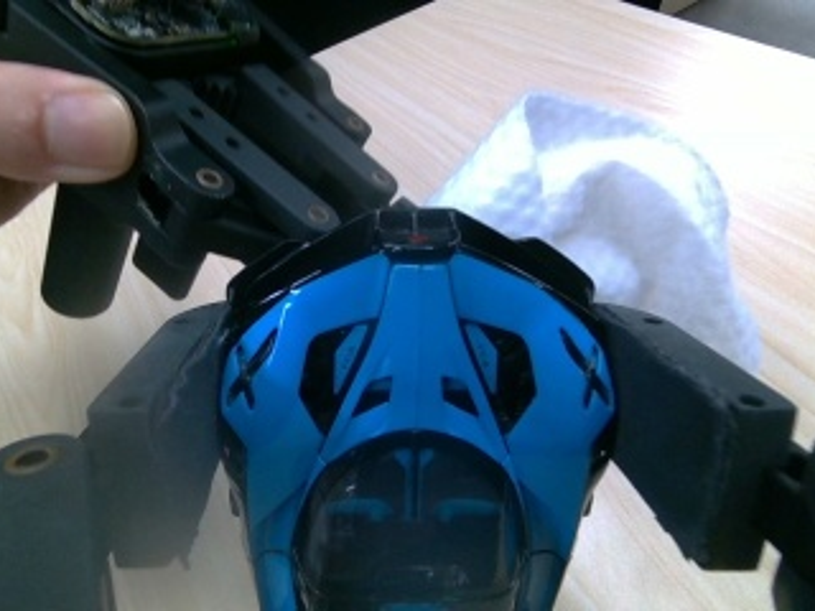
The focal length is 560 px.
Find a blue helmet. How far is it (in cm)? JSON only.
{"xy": [416, 390], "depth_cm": 7.3}
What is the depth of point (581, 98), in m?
0.393
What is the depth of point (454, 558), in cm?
7.6
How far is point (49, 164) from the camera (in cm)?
10.2
